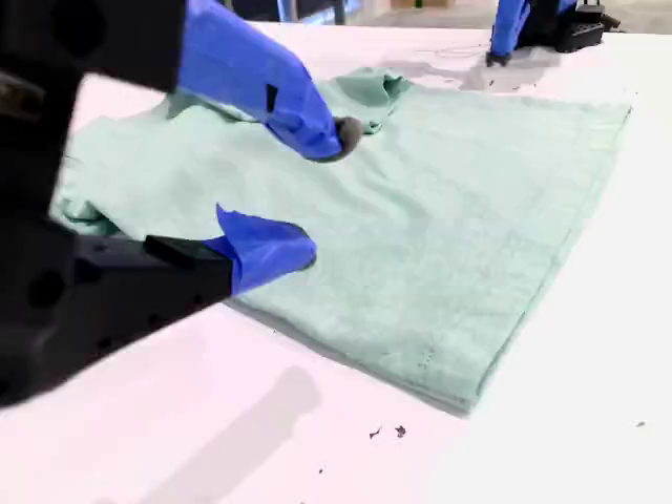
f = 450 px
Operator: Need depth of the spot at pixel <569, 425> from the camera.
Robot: 146mm
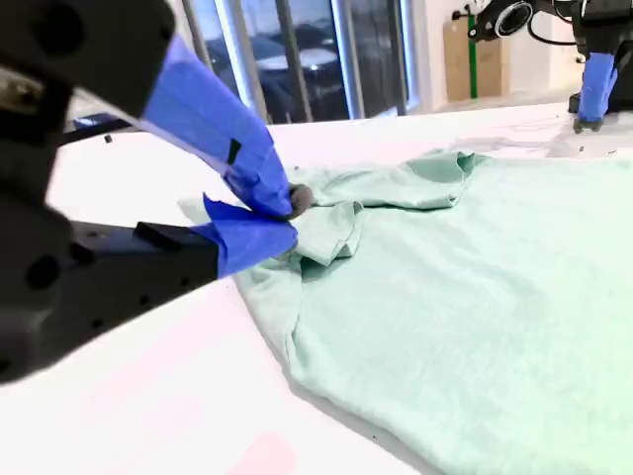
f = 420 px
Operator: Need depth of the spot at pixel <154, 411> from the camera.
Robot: 155mm
